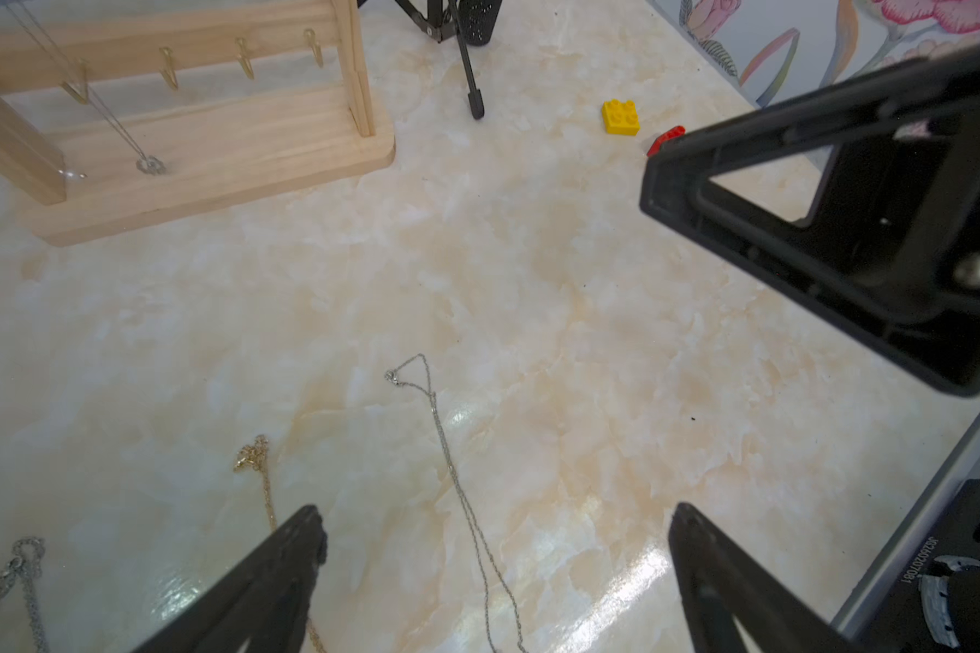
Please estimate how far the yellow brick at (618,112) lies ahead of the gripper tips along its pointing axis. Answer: 13.4in
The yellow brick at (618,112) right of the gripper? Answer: Yep
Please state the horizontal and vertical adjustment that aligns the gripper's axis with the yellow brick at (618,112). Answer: 4.6in to the right / 3.7in up
